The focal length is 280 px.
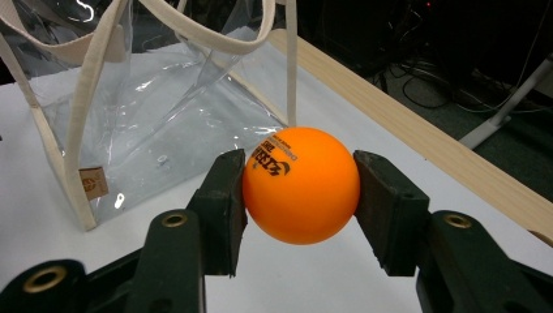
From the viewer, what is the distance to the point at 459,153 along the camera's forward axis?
1.281ft

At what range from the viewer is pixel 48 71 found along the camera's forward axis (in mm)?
386

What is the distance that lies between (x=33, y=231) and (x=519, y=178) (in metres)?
1.57

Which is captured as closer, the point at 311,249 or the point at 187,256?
the point at 187,256

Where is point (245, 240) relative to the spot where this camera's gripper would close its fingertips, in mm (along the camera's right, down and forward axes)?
(-37, 72, 150)

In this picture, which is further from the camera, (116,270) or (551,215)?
(551,215)

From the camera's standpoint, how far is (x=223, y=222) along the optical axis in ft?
0.23

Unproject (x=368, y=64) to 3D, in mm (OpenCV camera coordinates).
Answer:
(516, -511, 1580)

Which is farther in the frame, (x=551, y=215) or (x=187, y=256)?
(x=551, y=215)

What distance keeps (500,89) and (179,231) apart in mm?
1994

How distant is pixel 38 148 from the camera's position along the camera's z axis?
0.31 m

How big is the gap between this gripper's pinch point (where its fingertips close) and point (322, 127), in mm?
271

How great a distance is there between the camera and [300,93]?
0.42 meters

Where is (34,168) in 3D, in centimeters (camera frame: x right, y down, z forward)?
(-25.1, 1.3, 29.3)

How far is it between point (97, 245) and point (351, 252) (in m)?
0.23

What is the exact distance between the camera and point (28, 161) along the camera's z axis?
298 millimetres

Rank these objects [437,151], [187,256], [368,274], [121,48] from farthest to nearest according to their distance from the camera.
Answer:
[437,151] > [368,274] > [121,48] > [187,256]

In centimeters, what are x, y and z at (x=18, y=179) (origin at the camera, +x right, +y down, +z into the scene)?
(-25.9, 2.3, 28.4)

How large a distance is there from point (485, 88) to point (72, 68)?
1.94 m

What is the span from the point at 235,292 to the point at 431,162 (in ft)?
0.89

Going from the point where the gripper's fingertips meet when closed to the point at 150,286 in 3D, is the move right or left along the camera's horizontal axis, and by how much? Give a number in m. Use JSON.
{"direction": "left", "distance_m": 0.031}

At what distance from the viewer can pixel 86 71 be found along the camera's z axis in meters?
0.19

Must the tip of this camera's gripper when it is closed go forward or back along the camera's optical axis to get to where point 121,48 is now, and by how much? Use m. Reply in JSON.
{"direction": "forward", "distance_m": 0.082}

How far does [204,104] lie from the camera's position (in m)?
0.38

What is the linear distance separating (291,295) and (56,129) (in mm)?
319

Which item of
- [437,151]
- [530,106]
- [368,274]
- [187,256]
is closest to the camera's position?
[187,256]

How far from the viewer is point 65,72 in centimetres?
40.1
